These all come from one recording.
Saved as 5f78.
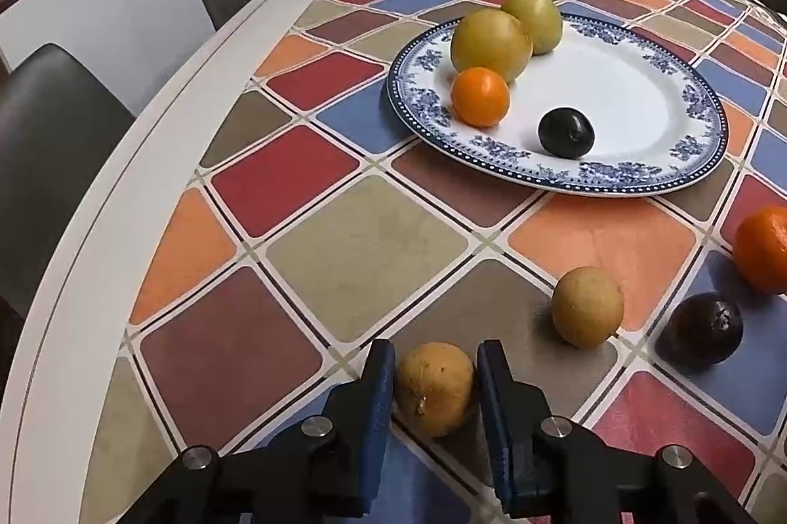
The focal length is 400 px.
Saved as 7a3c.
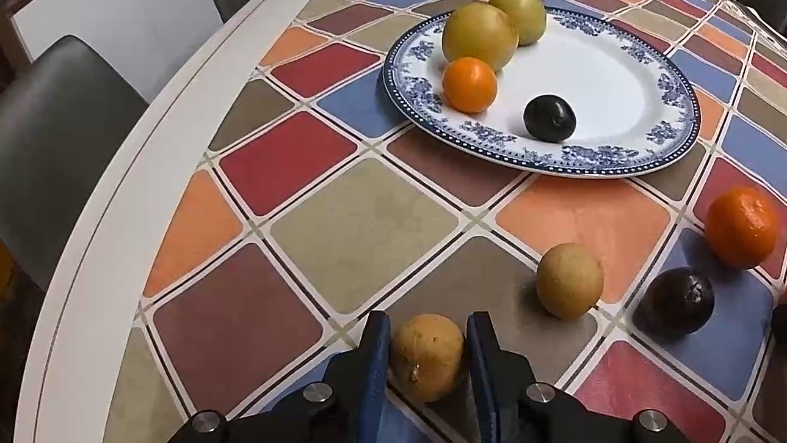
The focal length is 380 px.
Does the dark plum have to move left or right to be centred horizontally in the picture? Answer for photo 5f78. Left.
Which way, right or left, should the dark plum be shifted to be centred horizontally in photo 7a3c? Left.
